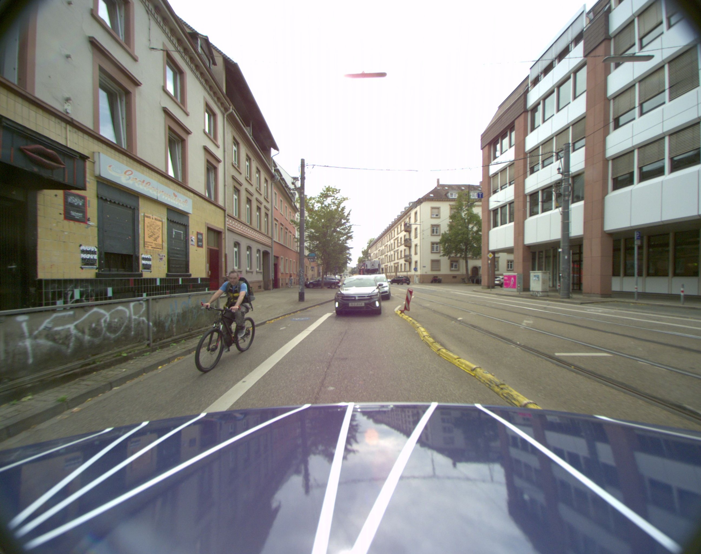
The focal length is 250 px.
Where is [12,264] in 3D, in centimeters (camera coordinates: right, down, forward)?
(-719, -32, 522)

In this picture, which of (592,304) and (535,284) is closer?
(592,304)

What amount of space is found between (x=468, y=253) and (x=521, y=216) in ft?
83.1

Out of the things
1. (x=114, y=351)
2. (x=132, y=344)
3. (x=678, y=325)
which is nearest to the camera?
(x=114, y=351)

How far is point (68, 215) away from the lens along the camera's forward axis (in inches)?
238

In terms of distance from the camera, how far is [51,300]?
18.5 feet

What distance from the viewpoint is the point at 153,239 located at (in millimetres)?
8850

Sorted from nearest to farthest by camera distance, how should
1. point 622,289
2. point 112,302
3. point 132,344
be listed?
point 132,344
point 112,302
point 622,289

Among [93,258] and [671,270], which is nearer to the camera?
[93,258]

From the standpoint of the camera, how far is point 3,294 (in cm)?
507

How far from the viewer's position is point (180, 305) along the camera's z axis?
5.44 metres

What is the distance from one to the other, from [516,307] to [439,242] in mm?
29912

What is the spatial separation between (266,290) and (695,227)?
27655mm

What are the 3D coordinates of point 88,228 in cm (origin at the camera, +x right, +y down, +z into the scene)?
(-704, -138, 658)

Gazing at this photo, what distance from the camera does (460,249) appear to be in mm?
37378

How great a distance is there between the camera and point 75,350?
3.47 m

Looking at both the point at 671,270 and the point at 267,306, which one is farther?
the point at 671,270

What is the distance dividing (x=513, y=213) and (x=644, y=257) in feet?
37.6

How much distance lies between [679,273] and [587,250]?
4.72 meters

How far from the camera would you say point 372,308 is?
8.88 meters

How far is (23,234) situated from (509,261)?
54.4 metres

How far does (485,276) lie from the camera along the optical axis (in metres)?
25.4

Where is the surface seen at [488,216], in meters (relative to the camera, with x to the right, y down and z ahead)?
(13.71, -6.38, 24.68)
